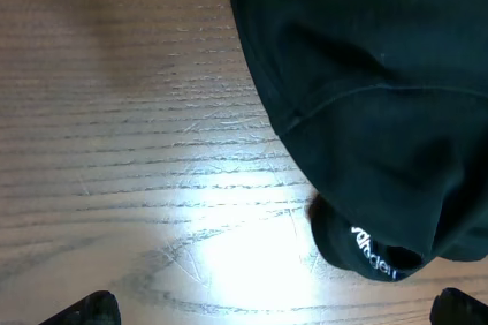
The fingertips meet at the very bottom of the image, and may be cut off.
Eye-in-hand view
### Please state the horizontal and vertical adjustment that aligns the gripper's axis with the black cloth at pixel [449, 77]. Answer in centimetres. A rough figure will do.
right by 9 centimeters and up by 3 centimeters

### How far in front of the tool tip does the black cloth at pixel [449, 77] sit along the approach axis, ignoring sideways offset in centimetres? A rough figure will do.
roughly 12 centimeters

